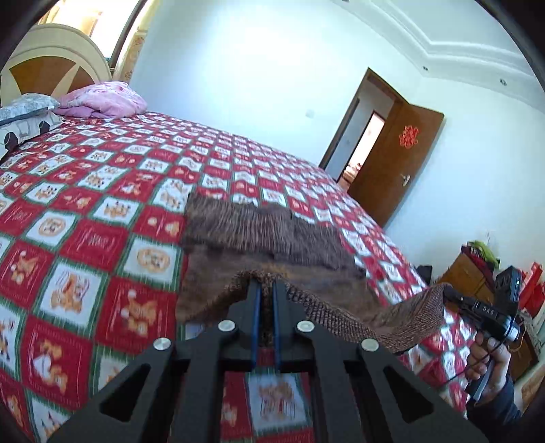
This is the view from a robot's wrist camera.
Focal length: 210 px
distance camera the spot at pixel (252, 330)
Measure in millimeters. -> 73 mm
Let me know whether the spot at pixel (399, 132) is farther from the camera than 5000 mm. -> No
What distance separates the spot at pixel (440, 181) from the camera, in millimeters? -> 1696 mm
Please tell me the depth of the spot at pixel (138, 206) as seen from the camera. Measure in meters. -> 0.34 m
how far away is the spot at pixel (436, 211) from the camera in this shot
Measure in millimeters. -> 1722 mm
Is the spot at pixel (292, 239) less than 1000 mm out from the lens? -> Yes
